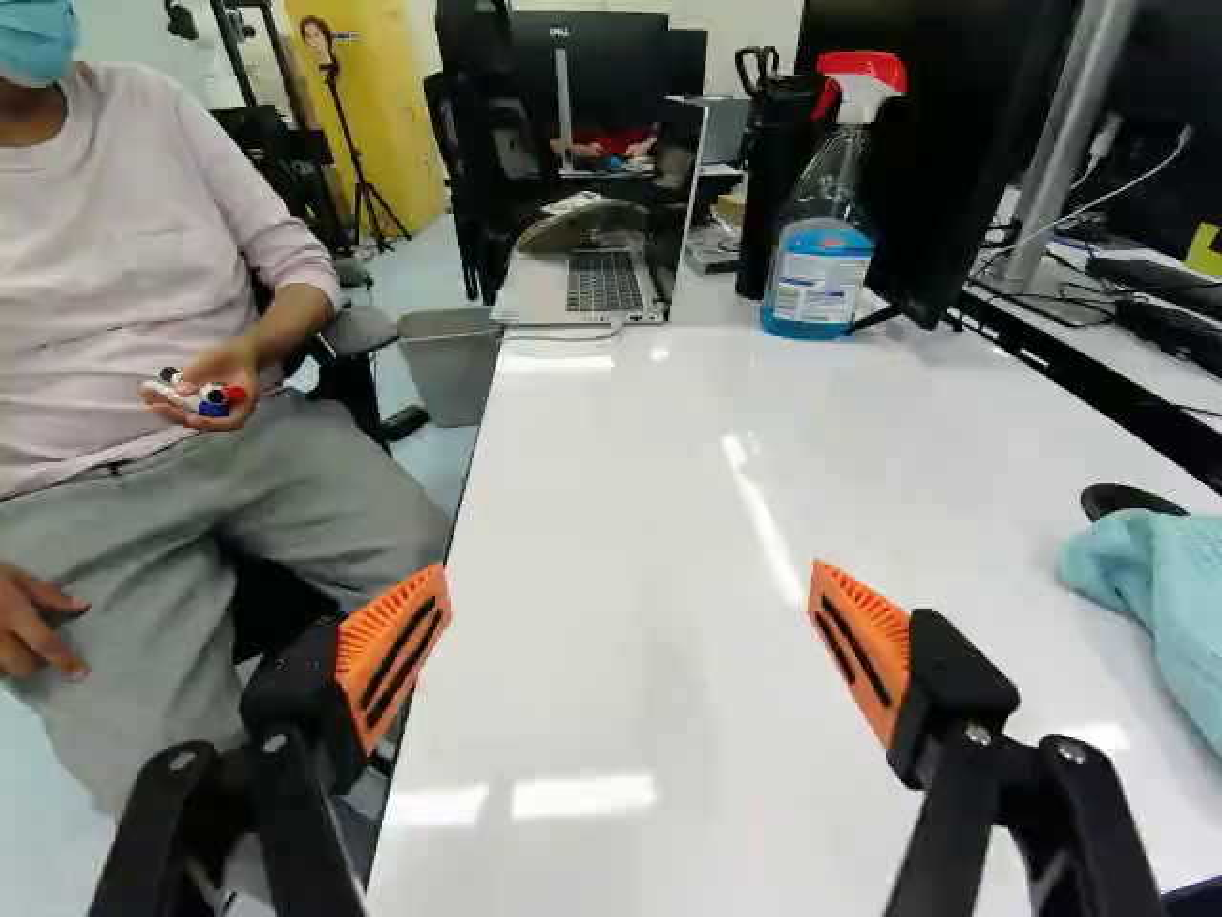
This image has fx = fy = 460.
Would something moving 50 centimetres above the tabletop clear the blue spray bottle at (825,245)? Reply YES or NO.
YES
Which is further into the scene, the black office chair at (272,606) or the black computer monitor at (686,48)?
the black computer monitor
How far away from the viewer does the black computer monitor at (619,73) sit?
154.3 centimetres
